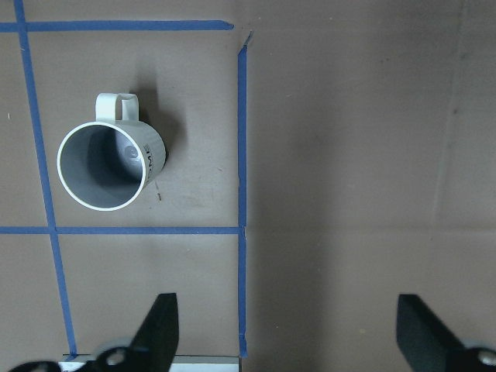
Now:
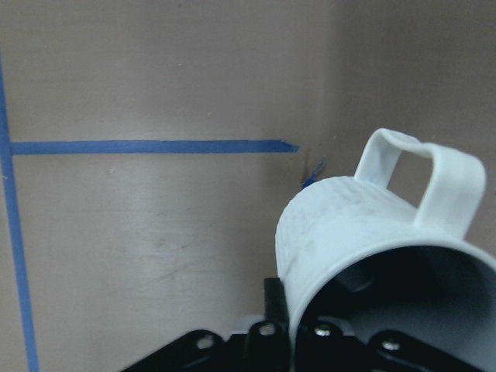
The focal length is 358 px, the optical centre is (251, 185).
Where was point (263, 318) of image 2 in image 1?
on the gripper
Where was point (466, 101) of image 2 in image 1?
out of view
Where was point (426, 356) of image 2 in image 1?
on the gripper
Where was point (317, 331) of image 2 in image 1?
on the gripper
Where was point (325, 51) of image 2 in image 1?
out of view
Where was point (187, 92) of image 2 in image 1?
out of view
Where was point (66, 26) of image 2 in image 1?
out of view
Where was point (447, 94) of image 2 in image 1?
out of view
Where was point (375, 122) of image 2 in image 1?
out of view
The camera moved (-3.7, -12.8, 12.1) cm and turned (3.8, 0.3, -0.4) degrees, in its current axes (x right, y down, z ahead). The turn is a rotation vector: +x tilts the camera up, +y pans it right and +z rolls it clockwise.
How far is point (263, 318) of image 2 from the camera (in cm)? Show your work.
Same point in image 1: it moves with the camera, so can't triangulate
Estimated depth ~ 12.7 cm
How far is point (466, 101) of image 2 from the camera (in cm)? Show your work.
Same point in image 1: out of view, so can't triangulate
Estimated depth ~ 26.5 cm
